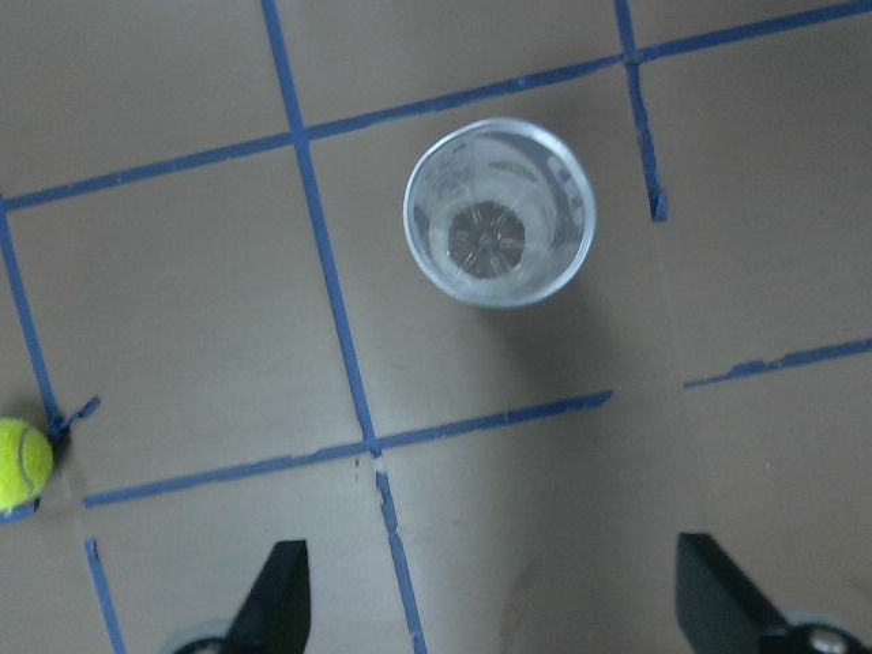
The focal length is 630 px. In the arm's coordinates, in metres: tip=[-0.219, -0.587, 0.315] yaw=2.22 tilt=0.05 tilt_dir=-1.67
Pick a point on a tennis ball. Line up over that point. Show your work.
Tennis ball: at (25, 450)
Where the gripper would land: (476, 374)
Offset right in the image ~ -0.322 m
Offset up in the image ~ -0.043 m
Image right, in the arm's axes = (cos(yaw), sin(yaw)) = (cos(2.22), sin(2.22)) = (-0.605, 0.797)
Image up, in the arm's axes = (-sin(yaw), cos(yaw)) = (-0.797, -0.605)
Move = offset right * image right + offset up * image up = -0.322 * (-0.605, 0.797) + (-0.043) * (-0.797, -0.605) = (0.229, -0.231) m
Target = tip + move = (-0.219, -0.587) + (0.229, -0.231) = (0.010, -0.818) m
Distance to move = sqrt(0.229**2 + (-0.231)**2) = 0.325 m
Lined up to begin with (within 0.02 m)? 0.325 >= 0.02, so no
